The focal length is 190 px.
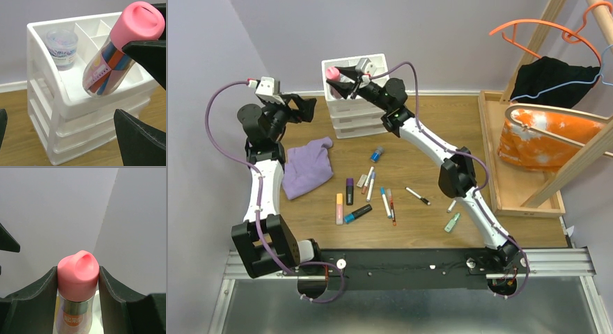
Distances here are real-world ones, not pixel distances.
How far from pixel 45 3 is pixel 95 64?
29.5 cm

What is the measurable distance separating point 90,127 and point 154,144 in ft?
0.936

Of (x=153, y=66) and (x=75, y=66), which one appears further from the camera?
(x=75, y=66)

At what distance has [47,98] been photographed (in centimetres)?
35.4

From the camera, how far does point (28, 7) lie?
17.61 inches

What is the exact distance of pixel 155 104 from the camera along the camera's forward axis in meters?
0.638

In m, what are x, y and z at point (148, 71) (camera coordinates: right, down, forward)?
(0.066, -0.012, 0.200)

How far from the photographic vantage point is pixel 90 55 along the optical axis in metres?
0.364

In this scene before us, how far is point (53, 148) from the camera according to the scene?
38.0cm

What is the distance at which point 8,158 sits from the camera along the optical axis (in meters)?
0.419

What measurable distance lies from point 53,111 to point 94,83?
0.106 meters

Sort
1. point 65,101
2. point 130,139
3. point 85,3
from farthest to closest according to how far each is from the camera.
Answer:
1. point 85,3
2. point 65,101
3. point 130,139

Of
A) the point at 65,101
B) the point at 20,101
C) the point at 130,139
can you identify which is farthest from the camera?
the point at 20,101

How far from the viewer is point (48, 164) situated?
430 mm

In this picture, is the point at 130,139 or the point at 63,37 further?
the point at 63,37

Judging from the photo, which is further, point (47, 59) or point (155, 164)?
point (47, 59)

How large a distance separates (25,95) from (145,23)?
45.3 centimetres

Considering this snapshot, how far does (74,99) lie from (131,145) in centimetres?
17.6

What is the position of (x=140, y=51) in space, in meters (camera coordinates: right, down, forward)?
(0.053, -0.029, 0.180)

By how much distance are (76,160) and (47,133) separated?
11.4cm

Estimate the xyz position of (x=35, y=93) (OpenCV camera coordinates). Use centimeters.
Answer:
(-9.9, 2.1, 38.8)

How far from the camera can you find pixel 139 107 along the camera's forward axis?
17.00 inches

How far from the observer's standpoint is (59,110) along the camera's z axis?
11.70 inches
